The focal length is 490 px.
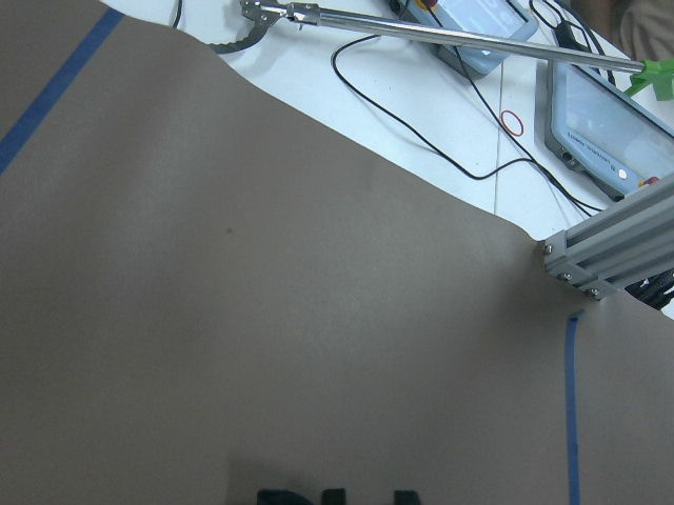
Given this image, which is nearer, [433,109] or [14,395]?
[14,395]

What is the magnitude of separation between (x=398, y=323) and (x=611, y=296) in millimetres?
234

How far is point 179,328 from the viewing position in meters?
0.257

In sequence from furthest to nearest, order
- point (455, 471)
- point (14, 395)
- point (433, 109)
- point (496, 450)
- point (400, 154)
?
point (433, 109)
point (400, 154)
point (496, 450)
point (455, 471)
point (14, 395)

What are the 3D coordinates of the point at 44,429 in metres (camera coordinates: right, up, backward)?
(-0.128, -0.076, -0.213)

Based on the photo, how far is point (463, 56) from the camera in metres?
0.644

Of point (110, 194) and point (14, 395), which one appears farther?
point (110, 194)

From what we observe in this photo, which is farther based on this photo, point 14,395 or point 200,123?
point 200,123

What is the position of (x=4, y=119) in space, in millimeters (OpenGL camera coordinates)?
(-177, 72, -259)

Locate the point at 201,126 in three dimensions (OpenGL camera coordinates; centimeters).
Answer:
(-8.7, 8.3, -31.4)

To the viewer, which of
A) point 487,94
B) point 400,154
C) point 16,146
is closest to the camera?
point 16,146

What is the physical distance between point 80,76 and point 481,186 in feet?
1.474

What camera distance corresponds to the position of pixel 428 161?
570mm

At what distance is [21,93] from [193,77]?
3.97 inches

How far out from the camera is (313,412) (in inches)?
10.67

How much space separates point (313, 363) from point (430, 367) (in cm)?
8.2

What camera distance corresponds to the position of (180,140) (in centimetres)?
30.3

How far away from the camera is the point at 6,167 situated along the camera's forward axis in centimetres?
25.0

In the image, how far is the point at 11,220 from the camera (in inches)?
9.48

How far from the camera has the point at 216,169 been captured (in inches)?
12.06

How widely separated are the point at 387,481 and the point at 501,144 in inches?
19.80

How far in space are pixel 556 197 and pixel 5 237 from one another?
24.57 inches

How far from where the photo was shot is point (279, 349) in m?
0.277
